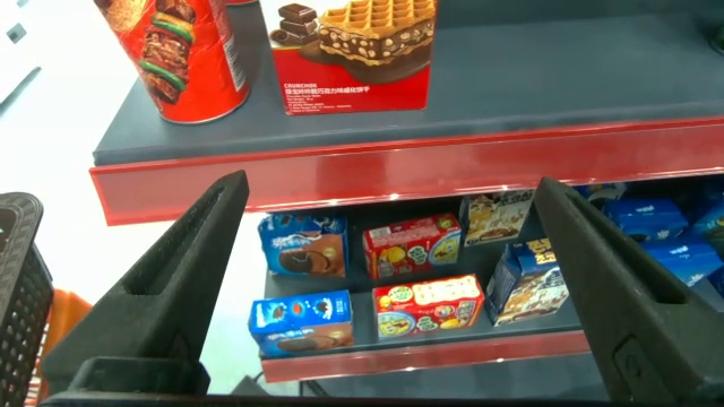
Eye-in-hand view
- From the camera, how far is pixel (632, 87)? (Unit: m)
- 0.255 metres.
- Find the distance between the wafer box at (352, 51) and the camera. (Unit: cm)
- 21.5 centimetres.
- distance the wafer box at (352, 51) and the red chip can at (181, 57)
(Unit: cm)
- 10.2 centimetres.
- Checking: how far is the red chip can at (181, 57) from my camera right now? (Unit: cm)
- 21.9 centimetres.
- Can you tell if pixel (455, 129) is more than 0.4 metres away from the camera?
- No.
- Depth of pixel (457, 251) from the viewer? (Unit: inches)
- 23.3 inches.
